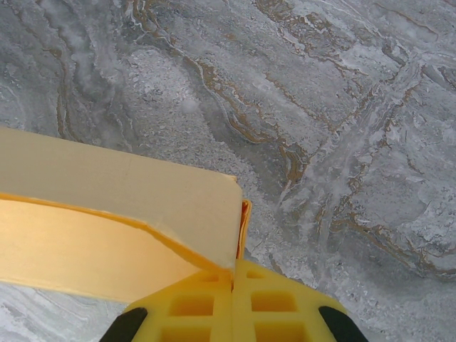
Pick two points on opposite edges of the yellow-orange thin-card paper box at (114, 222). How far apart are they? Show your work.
Physical size: about 4.7 cm
Edges: (101, 297), (127, 153)
Size in the image = sqrt((127 - 101)^2 + (297 - 153)^2) = 146 px
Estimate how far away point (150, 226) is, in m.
0.080
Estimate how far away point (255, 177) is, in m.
0.210
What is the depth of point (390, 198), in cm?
21.7
